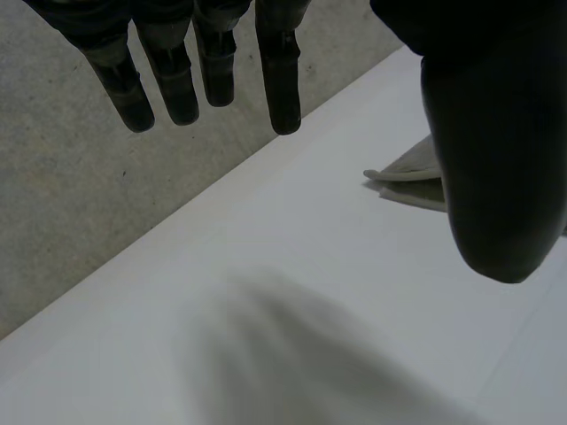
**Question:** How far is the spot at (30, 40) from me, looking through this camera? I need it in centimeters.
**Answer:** 47.1cm.

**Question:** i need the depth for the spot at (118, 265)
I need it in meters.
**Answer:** 0.536m.

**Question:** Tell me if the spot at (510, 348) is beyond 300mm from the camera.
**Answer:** No.

